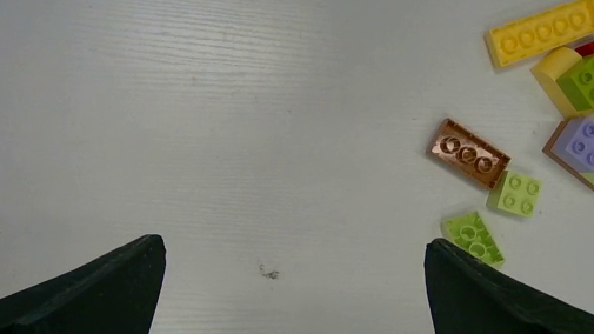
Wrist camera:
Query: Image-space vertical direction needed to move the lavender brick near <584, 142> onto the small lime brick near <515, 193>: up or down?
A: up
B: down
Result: B
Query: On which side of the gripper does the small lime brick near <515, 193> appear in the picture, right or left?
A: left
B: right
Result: B
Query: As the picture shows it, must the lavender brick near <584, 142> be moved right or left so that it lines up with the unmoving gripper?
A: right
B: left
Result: B
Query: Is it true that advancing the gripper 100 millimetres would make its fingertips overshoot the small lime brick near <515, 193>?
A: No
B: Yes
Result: A
